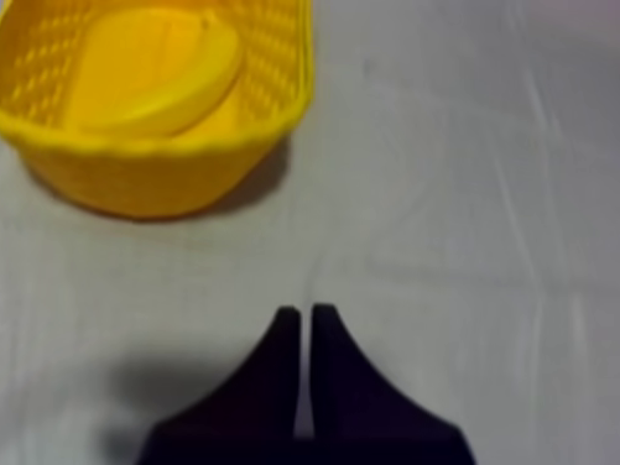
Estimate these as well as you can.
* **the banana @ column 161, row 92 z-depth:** 298mm
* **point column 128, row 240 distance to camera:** 273mm
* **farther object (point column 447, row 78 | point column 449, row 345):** point column 447, row 78
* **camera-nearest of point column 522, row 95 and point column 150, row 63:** point column 150, row 63
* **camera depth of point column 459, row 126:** 370mm
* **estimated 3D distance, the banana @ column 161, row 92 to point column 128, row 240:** 101mm
